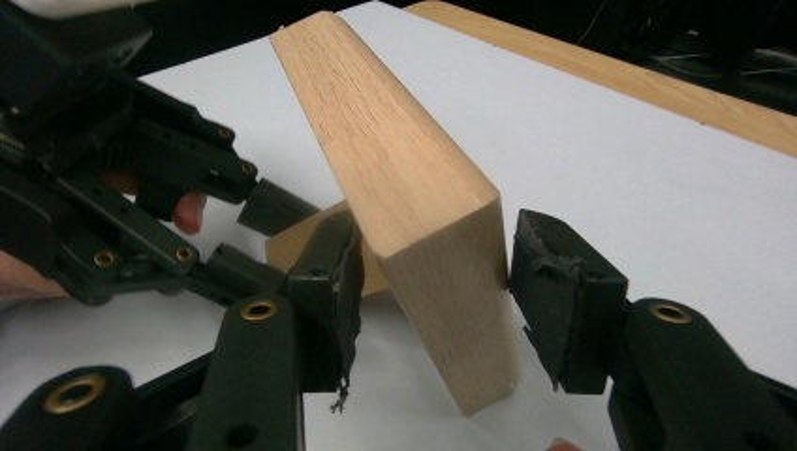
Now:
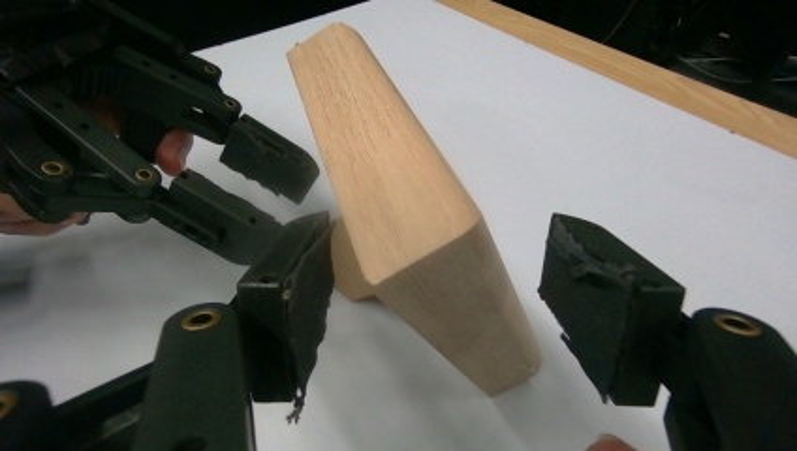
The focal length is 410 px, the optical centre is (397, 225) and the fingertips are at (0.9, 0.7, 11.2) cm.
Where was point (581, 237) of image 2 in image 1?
[541, 231]
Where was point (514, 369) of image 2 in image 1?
[494, 383]
